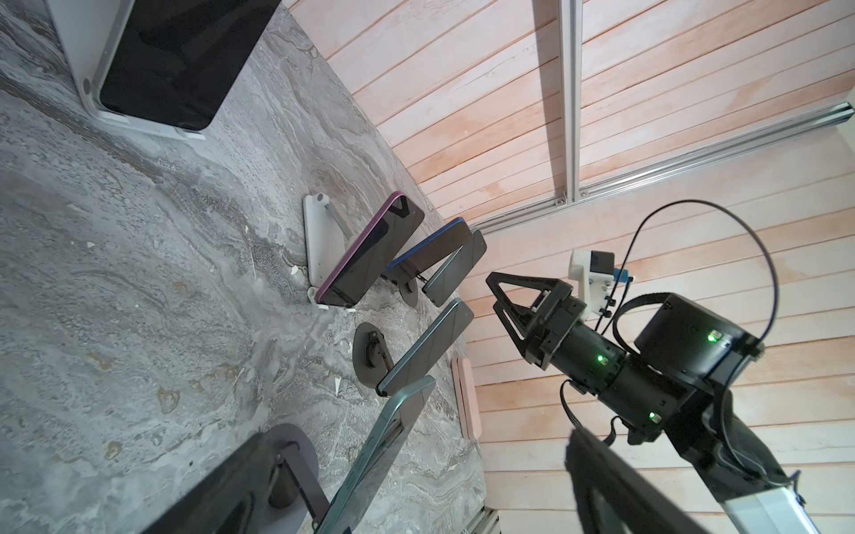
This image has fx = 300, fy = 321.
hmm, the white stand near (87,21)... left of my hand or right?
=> left
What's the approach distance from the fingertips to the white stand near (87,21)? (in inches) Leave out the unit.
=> 7.6
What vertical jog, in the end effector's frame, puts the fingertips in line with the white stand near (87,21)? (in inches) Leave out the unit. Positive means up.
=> 5.6
